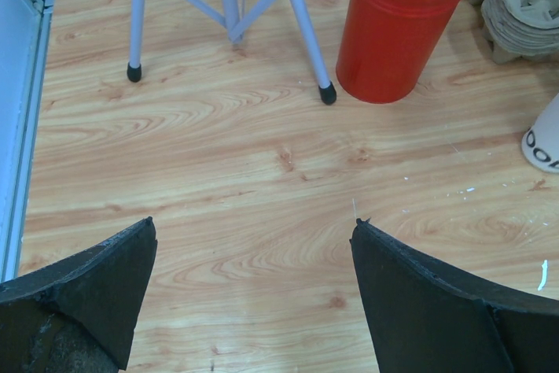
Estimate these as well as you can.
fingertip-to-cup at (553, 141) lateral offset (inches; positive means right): 12.1
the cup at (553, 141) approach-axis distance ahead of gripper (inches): 7.0
